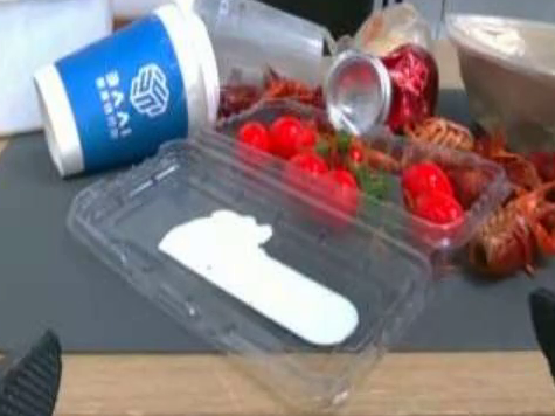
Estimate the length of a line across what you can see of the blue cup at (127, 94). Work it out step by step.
Real span ≈ 12.4 cm
Edge pixels: (45, 137), (212, 51)
Apparent span = √((212 - 45)² + (137 - 51)²) = 188 px
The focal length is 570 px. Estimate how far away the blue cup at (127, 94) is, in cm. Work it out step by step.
Depth = focal length × real span / apparent span = 570 × 12.4 / 188 = 37.6 cm
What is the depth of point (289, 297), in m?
0.284
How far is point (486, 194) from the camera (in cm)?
31.9
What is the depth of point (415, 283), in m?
0.280
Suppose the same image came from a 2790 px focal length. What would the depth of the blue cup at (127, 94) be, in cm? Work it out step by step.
Depth = focal length × real span / apparent span = 2790 × 12.4 / 188 = 184.0 cm
